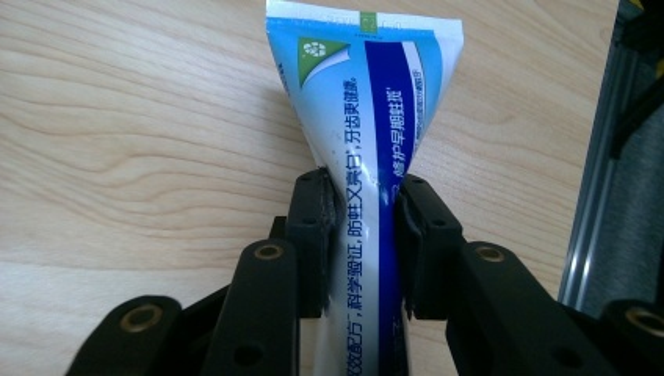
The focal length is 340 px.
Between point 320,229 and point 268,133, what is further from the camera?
point 268,133

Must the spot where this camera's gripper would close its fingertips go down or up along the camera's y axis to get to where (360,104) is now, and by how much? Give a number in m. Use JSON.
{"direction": "up", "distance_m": 0.030}

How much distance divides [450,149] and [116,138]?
124 millimetres

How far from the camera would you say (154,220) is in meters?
0.115

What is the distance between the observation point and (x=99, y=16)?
119 millimetres

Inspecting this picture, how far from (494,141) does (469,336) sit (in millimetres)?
99

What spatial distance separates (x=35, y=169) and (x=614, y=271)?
119.5 centimetres

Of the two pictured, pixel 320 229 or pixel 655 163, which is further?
pixel 655 163

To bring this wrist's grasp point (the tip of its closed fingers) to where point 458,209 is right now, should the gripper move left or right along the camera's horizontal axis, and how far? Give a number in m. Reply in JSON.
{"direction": "right", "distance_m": 0.042}

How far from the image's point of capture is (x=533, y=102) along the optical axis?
14.9cm

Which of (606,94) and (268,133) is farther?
(606,94)

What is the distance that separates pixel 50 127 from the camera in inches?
4.42

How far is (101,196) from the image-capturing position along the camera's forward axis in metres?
0.113

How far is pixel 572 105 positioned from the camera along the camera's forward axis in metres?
0.153

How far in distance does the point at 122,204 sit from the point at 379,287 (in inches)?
3.52

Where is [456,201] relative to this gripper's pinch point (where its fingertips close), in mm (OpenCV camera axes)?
(42, -3, 25)

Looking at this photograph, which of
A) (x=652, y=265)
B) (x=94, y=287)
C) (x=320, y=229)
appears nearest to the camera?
(x=320, y=229)

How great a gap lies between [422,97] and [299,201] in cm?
4.2

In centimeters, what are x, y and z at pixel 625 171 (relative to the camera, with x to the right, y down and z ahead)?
(82.7, -4.9, 94.4)

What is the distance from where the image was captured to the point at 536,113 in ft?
0.488

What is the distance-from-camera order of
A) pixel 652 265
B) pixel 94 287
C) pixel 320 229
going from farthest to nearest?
pixel 652 265
pixel 94 287
pixel 320 229

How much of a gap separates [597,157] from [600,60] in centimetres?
99.2

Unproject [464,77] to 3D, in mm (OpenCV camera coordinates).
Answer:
(57, -47, 144)

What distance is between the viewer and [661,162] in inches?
37.75

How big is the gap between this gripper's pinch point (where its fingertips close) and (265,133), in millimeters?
46

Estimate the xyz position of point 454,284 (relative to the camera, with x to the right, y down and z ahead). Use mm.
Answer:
(28, 21, 75)

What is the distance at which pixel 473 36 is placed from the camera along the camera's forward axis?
147mm
